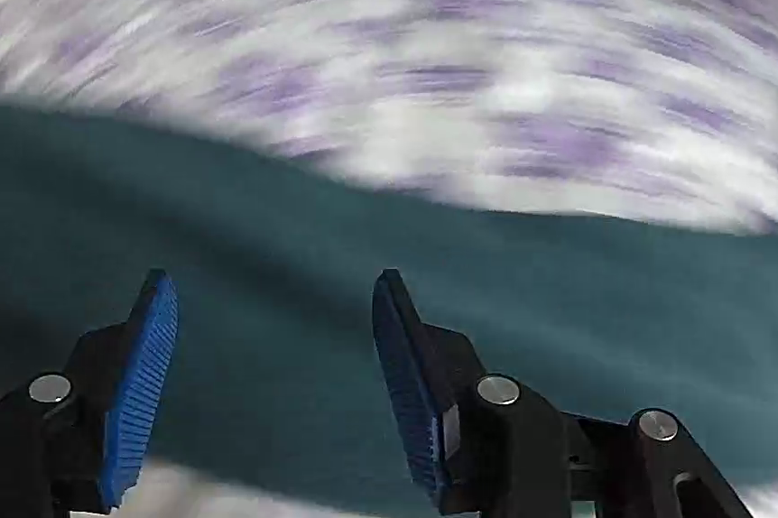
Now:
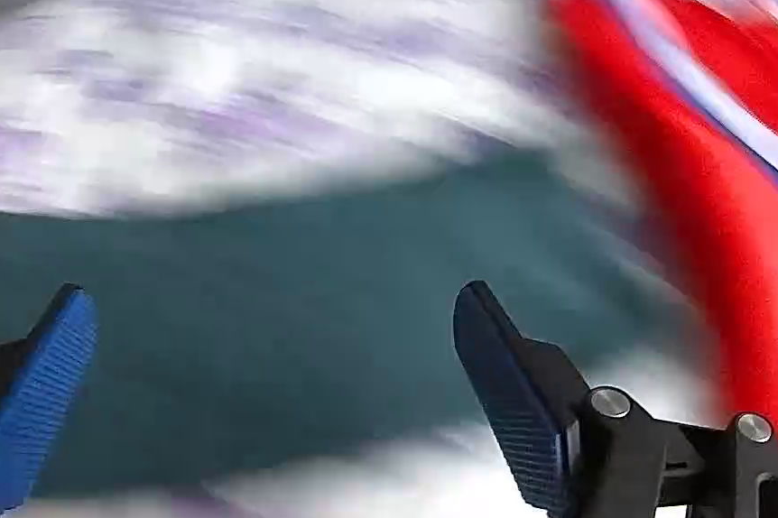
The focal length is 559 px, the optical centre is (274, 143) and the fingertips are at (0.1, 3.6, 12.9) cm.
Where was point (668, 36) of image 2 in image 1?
out of view
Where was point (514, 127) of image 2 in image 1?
out of view
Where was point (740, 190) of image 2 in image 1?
out of view
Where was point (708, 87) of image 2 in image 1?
out of view
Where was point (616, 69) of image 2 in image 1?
out of view
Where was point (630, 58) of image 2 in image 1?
out of view
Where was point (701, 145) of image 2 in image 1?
out of view
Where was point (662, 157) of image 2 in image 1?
out of view
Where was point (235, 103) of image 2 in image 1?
[548, 122]
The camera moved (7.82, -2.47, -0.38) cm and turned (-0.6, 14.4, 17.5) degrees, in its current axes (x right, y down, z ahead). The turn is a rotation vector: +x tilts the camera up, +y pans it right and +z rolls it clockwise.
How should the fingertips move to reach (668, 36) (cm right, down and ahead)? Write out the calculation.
Match in image 1: out of view, so can't triangulate
Depth: about 21.9 cm
Right of the camera: about 19.2 cm
Down from the camera: about -5.2 cm
Offset = (right, down, depth) - fingertips = (19.2, -5.2, 21.9) - (0.1, 3.6, 12.9) = (19.1, -8.8, 9.0) cm
Is that point where the fingertips would close? no
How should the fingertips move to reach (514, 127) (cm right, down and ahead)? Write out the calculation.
Match in image 1: out of view, so can't triangulate
Depth: about 22.2 cm
Right of the camera: about 10.2 cm
Down from the camera: about -0.7 cm
Offset = (right, down, depth) - fingertips = (10.2, -0.7, 22.2) - (0.1, 3.6, 12.9) = (10.1, -4.3, 9.3) cm
Is that point where the fingertips would close? no
